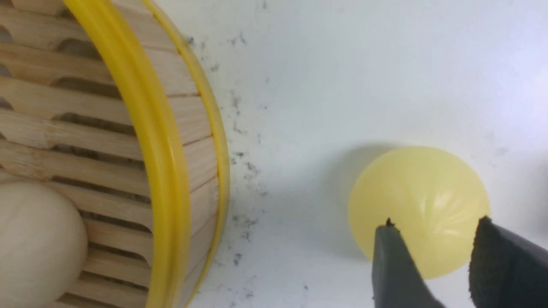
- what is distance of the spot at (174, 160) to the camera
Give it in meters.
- 0.133 meters
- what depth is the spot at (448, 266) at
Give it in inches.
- 6.0 inches
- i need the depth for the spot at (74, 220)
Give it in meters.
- 0.168 meters
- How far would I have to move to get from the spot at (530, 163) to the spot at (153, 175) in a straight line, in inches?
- 6.1 inches
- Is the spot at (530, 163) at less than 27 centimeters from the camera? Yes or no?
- yes
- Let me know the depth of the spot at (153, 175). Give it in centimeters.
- 13.1 centimeters
